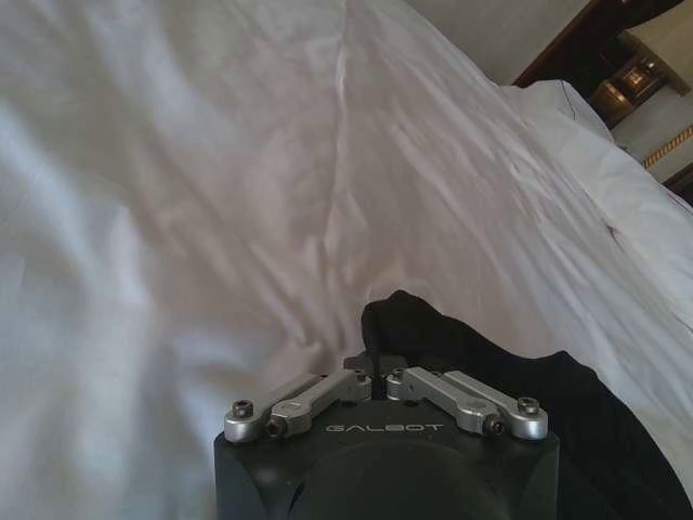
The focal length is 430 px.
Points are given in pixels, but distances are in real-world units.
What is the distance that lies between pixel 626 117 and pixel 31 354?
2.888 m

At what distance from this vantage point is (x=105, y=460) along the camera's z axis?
14.4 centimetres

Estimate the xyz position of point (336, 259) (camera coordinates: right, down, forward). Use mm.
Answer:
(-9, -5, 295)

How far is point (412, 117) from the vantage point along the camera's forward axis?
23.36 inches

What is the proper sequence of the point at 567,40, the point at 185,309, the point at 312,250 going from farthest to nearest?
the point at 567,40, the point at 312,250, the point at 185,309

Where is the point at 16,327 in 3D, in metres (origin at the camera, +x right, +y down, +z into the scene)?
(-0.121, 0.022, 0.154)

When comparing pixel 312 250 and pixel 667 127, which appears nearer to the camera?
pixel 312 250

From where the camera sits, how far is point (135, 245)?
20.0 centimetres

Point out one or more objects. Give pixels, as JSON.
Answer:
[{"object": "black T-shirt", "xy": [455, 358]}]

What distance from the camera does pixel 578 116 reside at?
1.242m

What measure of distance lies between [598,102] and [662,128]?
1.094ft

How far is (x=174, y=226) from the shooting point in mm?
225

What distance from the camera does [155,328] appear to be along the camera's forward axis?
18.0 centimetres

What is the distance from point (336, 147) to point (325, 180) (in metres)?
0.051

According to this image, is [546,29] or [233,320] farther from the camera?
[546,29]

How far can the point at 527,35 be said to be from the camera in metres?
3.140

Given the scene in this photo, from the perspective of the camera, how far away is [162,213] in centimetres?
22.6

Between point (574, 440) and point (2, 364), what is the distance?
0.339 meters
